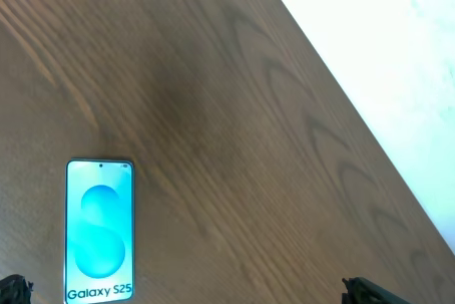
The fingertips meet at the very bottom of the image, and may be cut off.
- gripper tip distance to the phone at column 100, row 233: 25.3 centimetres
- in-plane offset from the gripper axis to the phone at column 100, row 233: 8.7 centimetres to the left; 12.2 centimetres down
